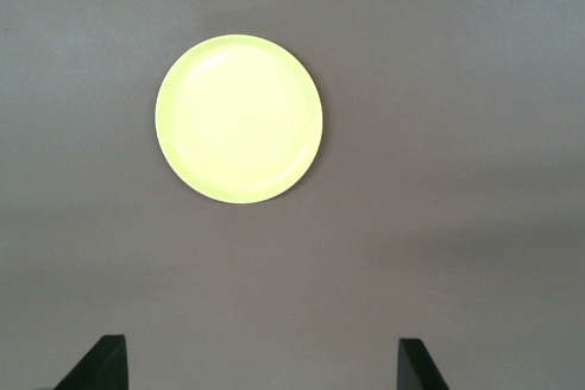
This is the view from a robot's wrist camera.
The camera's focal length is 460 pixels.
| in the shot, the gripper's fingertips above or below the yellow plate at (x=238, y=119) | below |
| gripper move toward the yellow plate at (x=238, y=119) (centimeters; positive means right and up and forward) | -5.3, +8.9, +36.8 |
